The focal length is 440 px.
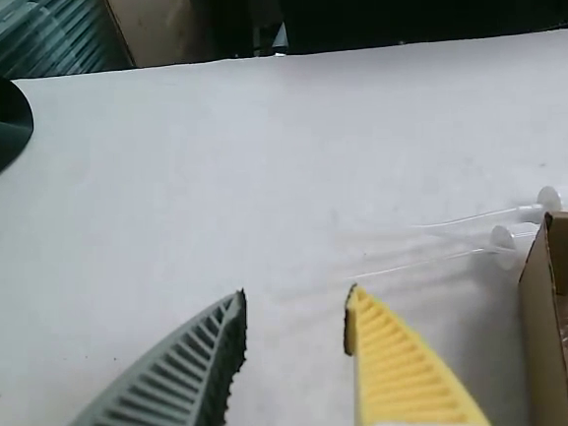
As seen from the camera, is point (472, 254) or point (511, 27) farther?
point (511, 27)

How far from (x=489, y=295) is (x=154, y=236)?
0.197m

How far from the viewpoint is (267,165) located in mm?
317

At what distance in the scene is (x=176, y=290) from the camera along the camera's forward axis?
0.823 feet

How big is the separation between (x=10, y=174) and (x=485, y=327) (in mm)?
350

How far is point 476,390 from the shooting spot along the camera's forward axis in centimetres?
19.4

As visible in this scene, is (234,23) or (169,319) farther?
(234,23)

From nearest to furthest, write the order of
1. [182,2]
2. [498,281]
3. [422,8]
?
[498,281], [422,8], [182,2]

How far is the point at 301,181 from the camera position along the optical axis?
0.987 feet

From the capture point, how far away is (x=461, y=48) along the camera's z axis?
0.391 m

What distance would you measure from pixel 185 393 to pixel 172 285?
0.172 m

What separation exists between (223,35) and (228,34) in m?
0.053

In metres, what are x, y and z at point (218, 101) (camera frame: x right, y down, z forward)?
(-0.057, -0.096, 0.386)

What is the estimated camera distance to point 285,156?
12.65 inches

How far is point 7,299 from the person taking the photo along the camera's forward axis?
0.858 ft

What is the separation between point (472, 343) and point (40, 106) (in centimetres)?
41.4

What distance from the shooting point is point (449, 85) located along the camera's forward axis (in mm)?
355

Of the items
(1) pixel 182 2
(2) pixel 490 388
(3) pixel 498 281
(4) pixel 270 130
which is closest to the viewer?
(2) pixel 490 388

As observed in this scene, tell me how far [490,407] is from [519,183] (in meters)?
0.143

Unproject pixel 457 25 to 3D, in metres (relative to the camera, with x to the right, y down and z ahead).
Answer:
(0.197, -0.214, 0.512)

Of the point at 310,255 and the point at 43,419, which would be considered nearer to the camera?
the point at 43,419

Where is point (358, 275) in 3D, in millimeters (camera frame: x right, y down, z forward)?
(41, 34, 242)

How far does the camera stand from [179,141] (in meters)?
0.352
